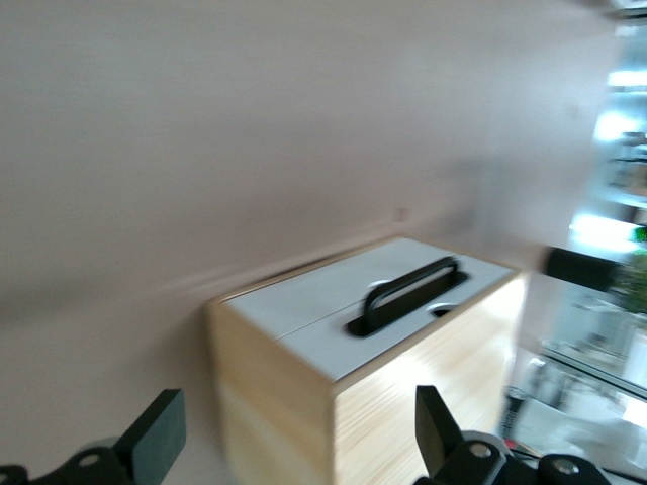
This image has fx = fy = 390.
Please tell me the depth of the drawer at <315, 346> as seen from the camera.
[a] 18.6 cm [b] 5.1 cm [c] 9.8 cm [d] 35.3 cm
d
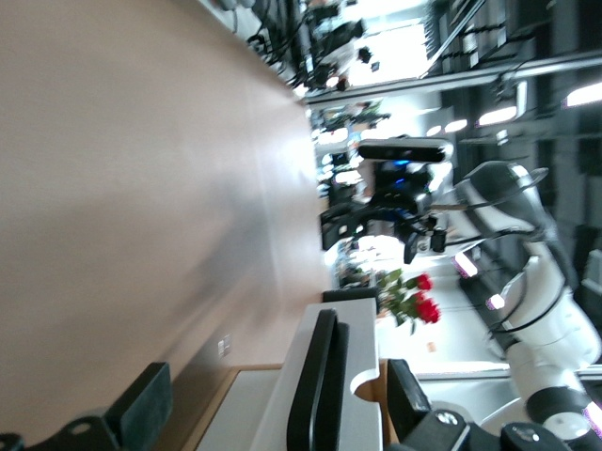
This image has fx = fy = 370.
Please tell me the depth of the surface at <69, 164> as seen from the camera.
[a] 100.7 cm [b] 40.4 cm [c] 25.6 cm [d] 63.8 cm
c
